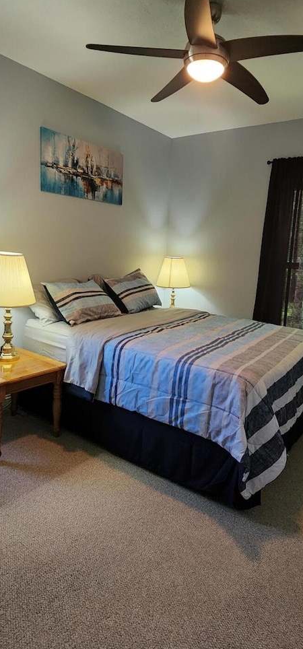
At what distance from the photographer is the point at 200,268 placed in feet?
14.8

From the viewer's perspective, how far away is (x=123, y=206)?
3998 mm

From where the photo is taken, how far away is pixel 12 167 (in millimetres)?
2891

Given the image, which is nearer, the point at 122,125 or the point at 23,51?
the point at 23,51

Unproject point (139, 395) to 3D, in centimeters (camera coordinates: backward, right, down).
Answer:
(-227, -7, 40)

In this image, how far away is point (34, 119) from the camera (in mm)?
2965

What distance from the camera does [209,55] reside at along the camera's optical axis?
1.81 m

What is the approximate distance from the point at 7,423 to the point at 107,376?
968mm

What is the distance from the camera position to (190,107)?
11.3 feet

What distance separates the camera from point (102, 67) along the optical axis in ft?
9.00

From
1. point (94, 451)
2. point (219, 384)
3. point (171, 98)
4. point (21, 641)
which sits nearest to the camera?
point (21, 641)

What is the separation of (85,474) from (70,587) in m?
0.77

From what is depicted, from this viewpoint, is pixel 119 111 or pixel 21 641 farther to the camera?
pixel 119 111

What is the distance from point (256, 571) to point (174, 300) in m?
3.14

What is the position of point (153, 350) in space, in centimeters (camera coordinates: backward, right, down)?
(-229, 1, 15)

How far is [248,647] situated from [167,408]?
1030mm

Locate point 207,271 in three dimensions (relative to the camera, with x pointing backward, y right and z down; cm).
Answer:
(-447, 65, -62)

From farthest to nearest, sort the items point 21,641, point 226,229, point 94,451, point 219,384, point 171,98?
1. point 226,229
2. point 171,98
3. point 94,451
4. point 219,384
5. point 21,641

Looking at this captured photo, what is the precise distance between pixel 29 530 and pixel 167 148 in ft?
13.5

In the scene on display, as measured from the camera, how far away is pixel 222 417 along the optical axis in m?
1.92

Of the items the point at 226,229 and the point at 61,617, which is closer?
the point at 61,617

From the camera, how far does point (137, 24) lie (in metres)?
2.20

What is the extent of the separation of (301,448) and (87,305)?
1850 millimetres
